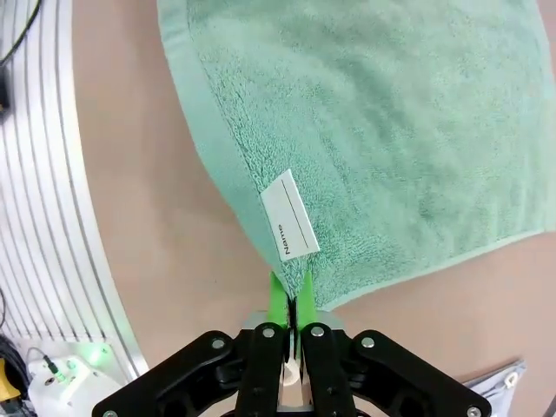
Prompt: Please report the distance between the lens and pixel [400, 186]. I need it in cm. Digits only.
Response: 21.0

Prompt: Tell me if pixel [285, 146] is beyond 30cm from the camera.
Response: no

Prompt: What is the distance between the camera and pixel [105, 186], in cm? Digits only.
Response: 21.5

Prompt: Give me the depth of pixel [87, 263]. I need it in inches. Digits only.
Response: 14.6

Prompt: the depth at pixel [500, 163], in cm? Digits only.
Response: 21.0

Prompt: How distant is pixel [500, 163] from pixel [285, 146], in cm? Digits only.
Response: 17.6

